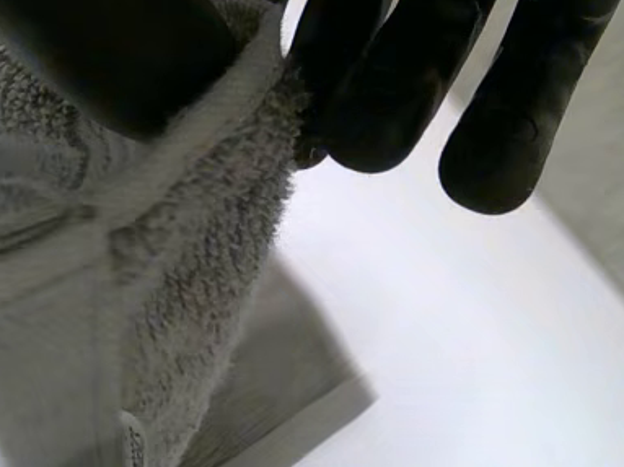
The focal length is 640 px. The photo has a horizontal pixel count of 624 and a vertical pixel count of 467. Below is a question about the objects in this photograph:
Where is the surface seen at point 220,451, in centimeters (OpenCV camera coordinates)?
(-4.4, 10.4, 30.7)

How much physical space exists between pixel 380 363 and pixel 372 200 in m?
0.153

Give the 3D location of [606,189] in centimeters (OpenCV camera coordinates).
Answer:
(30.3, -4.6, 66.9)

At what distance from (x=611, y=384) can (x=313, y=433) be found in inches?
13.51

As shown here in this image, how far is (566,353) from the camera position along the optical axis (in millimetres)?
550

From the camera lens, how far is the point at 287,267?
1.341ft

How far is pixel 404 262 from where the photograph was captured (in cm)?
48.8

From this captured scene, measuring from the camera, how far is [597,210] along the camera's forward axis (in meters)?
0.681

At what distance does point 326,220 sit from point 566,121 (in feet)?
1.128

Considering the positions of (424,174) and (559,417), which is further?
(424,174)

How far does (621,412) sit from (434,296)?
0.689ft

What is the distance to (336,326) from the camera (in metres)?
0.402

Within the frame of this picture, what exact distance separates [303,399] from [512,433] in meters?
0.172

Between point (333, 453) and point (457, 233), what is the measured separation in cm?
27.5

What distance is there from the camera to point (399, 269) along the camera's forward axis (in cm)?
47.7

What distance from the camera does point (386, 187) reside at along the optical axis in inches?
21.27

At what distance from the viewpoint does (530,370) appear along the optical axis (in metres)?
0.502

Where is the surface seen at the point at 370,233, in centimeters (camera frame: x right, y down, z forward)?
(4.3, 0.0, 48.4)

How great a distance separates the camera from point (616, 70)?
2.062 feet
